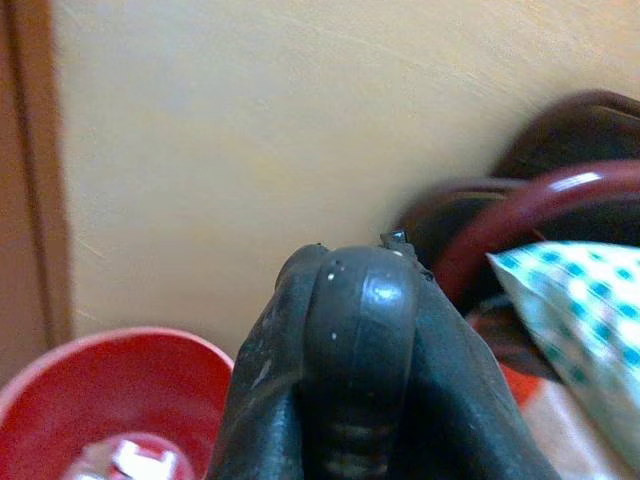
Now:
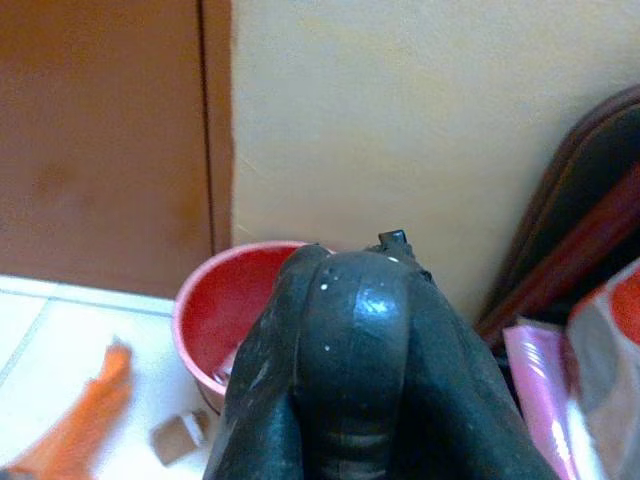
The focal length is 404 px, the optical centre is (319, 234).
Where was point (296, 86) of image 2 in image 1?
[136, 169]
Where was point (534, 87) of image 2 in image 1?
[364, 175]
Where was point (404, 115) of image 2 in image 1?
[251, 198]
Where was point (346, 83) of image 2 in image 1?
[190, 168]
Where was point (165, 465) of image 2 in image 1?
out of view
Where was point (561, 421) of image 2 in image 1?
out of view
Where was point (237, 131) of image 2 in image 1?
[71, 213]
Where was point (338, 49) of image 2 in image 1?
[178, 137]
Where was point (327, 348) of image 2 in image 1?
on the gripper
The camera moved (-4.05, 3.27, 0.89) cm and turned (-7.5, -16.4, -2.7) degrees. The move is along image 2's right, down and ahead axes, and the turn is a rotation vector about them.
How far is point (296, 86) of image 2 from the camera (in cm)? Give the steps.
Same point in image 1: (136, 169)
Lens distortion: small
Without the rotation = (136, 169) rotated by (7.5, 16.4, 2.7) degrees = (263, 115)
Parallax in x = 263 − 296 = -33 px
Pixels from centre = 263 − 319 = -56 px
Depth = (focal length × move right − pixels from centre × move ahead) ÷ parallax = (404 × (-4.05) − (-56) × 0.89) ÷ (-33) = (-1636.2 − (-49.84)) ÷ (-33) = -1586.36 ÷ (-33) = 48.1 cm
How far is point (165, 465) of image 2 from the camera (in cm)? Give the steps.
Same point in image 1: out of view, so can't triangulate
Depth by eye ≈ 67.9 cm
